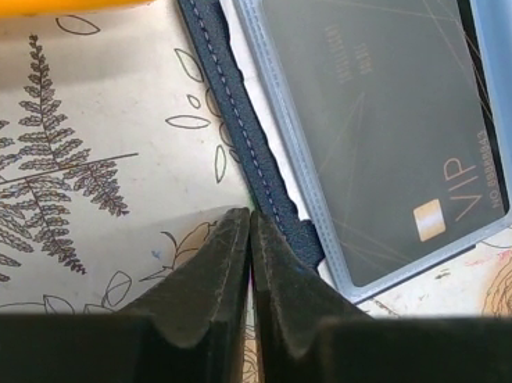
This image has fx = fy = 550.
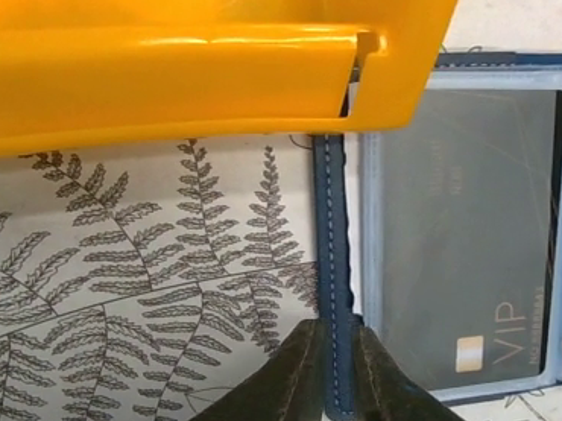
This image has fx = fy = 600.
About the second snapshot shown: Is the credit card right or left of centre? right
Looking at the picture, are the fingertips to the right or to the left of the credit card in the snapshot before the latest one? left
